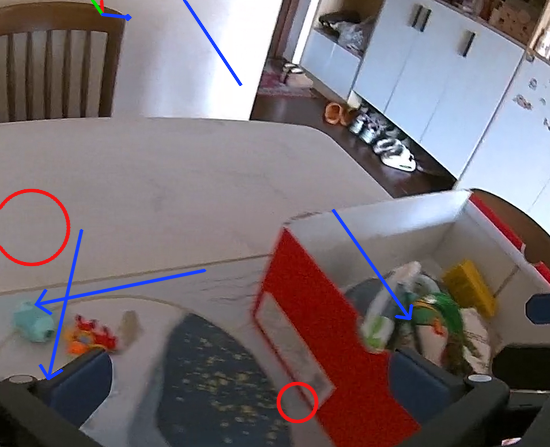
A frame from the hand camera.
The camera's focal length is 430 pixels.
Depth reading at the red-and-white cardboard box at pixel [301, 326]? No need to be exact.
Close to 13 in.
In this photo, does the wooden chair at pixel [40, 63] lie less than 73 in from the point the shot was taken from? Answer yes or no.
yes
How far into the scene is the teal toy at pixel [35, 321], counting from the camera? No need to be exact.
Somewhere near 12 in.
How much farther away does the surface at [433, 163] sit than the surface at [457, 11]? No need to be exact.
15 in farther.
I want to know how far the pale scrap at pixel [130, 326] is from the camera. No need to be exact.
14 in or so.
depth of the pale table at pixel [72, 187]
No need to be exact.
Around 18 in.
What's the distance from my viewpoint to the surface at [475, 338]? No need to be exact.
The depth is 15 in.
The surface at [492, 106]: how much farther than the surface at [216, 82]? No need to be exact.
Depth difference is 20 in.
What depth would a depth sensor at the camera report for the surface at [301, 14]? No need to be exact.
Roughly 116 in.
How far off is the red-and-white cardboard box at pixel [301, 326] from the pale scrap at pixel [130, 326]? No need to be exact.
Just about 6 in.
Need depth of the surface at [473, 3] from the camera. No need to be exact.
Depth: 84 in.
